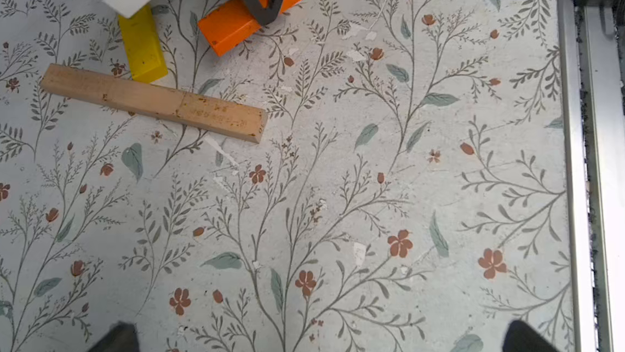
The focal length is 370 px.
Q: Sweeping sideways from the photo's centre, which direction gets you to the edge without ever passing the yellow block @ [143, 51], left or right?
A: Right.
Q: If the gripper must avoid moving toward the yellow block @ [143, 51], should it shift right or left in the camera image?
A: Right.
